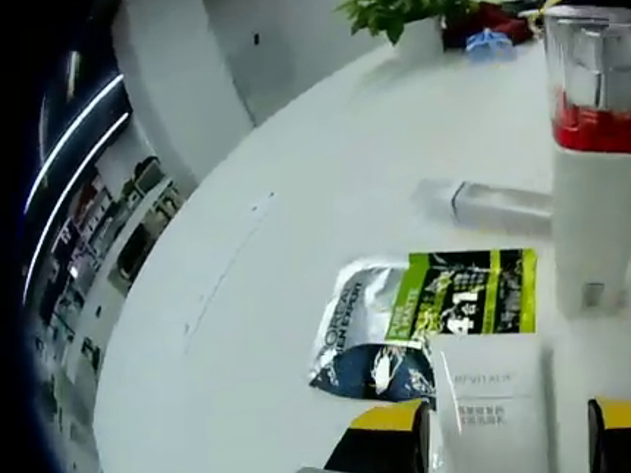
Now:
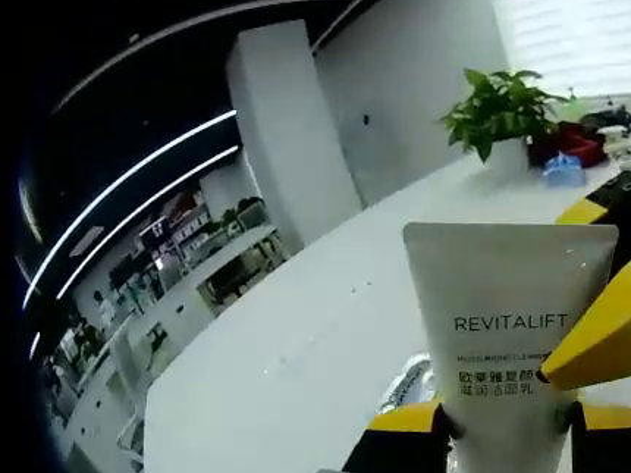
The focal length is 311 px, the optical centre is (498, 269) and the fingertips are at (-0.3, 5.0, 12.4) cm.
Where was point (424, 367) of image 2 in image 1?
[365, 281]
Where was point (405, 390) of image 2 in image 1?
[345, 319]
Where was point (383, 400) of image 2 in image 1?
[320, 340]
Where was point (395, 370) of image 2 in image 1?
[326, 299]
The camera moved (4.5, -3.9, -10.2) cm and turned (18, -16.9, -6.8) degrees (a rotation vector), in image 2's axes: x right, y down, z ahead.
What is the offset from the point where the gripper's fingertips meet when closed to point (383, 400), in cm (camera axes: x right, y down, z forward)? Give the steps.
Same point in image 1: (320, 340)
Lens distortion: too large to triangulate
Estimated depth ≈ 31.0 cm
Right of the camera ≈ -12.9 cm
Down from the camera ≈ 14.7 cm
From the fingertips = (right, down, depth) - fingertips = (-12.9, 14.7, 31.0) - (-0.3, 5.0, 12.4) = (-12.6, 9.7, 18.6) cm
Would the fingertips close on that exact spot? no
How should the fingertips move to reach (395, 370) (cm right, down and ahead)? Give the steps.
Same point in image 1: (326, 299)
Lens distortion: too large to triangulate
Estimated depth ≈ 35.1 cm
Right of the camera ≈ -12.6 cm
Down from the camera ≈ 12.4 cm
From the fingertips = (right, down, depth) - fingertips = (-12.6, 12.4, 35.1) - (-0.3, 5.0, 12.4) = (-12.3, 7.4, 22.7) cm
Would the fingertips close on that exact spot? no
